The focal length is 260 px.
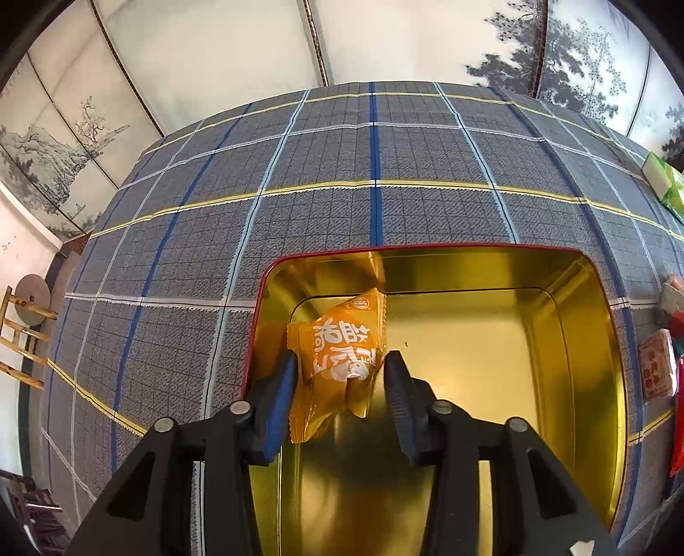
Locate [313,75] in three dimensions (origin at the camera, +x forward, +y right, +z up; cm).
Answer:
(44.2, -6.1, 47.9)

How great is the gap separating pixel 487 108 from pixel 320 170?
0.265m

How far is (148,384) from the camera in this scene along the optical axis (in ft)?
0.502

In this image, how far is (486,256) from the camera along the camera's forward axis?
11.3cm

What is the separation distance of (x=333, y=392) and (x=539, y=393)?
0.399ft

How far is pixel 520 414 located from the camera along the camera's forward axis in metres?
0.111

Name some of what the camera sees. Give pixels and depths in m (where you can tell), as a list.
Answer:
- orange snack packet (340, 355): 0.105 m
- gold tin (569, 342)

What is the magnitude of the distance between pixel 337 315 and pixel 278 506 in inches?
4.38

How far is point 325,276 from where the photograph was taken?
0.434 feet

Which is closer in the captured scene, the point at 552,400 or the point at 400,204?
the point at 552,400

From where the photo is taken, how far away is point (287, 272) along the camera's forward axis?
0.123m

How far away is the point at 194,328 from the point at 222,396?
0.056 meters

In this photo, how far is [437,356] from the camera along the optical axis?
0.446ft

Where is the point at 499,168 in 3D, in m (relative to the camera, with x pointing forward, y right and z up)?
(0.196, 0.150, 0.115)

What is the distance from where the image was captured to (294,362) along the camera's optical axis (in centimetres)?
10.8

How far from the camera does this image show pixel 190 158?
0.985ft

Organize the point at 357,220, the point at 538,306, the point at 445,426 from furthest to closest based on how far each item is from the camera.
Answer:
1. the point at 357,220
2. the point at 538,306
3. the point at 445,426

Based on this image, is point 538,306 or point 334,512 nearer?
point 334,512
